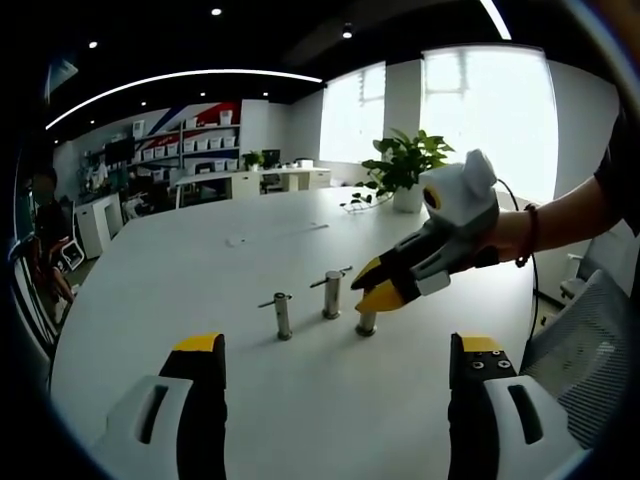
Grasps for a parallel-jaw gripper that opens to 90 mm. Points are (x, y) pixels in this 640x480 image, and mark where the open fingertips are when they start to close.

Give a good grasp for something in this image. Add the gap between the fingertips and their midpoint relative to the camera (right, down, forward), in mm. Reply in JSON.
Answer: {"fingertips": [[254, 332], [305, 302]], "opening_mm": 76, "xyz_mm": [-58, 83, 226]}

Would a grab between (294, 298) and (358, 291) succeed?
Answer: Yes

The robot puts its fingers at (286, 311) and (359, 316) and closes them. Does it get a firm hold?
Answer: No

